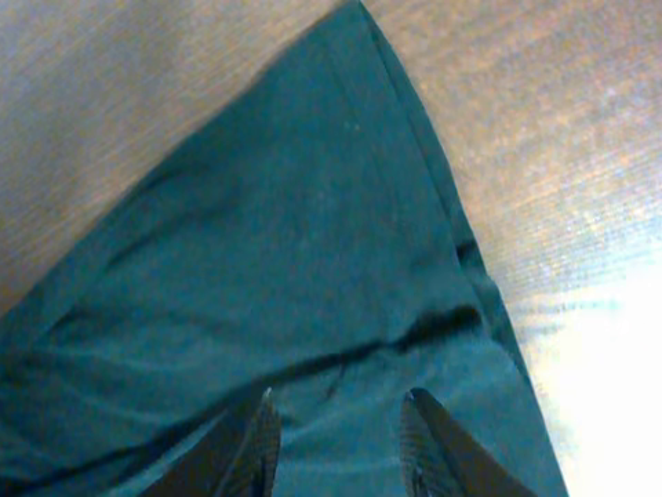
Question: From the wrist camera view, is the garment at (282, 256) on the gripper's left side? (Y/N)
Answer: Y.

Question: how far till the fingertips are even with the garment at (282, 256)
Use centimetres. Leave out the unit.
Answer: 16.4

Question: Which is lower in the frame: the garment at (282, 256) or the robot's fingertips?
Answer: The robot's fingertips.

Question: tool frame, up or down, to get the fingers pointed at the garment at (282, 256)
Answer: down

